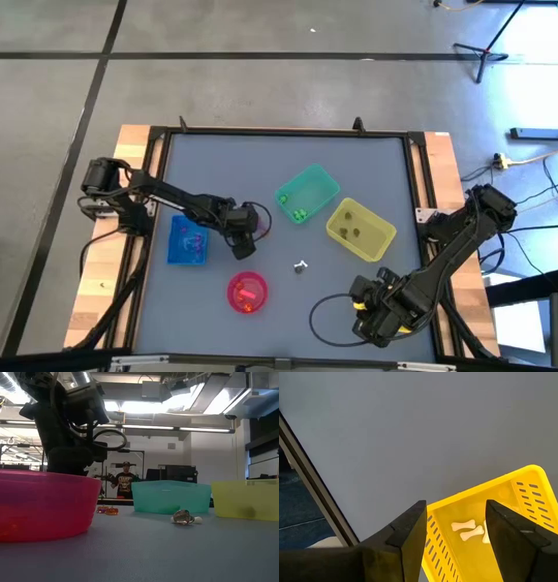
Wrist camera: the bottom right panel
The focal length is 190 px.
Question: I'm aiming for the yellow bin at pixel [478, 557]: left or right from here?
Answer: right

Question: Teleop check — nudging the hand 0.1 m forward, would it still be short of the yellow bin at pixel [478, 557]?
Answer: no

